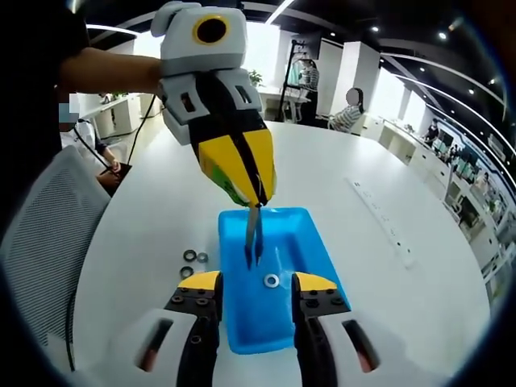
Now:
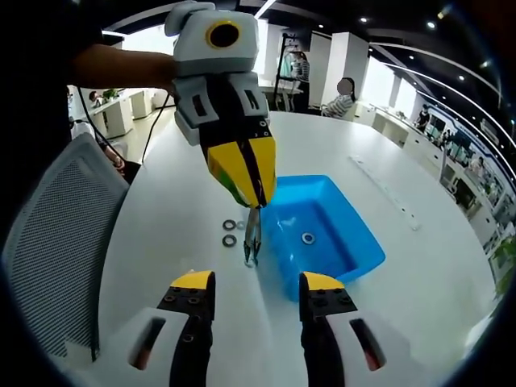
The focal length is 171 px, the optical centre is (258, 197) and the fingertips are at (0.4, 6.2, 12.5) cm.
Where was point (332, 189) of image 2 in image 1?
[308, 224]
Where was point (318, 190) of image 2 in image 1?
[295, 224]
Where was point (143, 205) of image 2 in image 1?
[126, 213]
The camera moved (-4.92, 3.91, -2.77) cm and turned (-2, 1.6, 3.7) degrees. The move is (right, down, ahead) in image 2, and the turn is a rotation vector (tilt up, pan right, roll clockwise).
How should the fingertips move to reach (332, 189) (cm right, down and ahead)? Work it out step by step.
Match in image 1: (308, 224)
Lens distortion: small
With the camera's turn undone = (308, 224) rotated by (2, -1.6, -3.7) degrees = (304, 215)
Disparity in x = 304 - 332 = -28 px
Pixels from centre = 304 - 258 = 46 px
Depth = (focal length · move right - pixels from centre · move ahead) / disparity = (171 · (-4.92) - 46 · (-2.77)) / (-28) = (-841.32 - (-127.42)) / (-28) = -713.9 / (-28) = 25.5 cm
Right of the camera ≈ 11.8 cm
Down from the camera ≈ -1.2 cm
Offset = (right, down, depth) - fingertips = (11.8, -1.2, 25.5) - (0.4, 6.2, 12.5) = (11.4, -7.4, 13.0) cm
If I closed now, would that point be between the fingertips? no
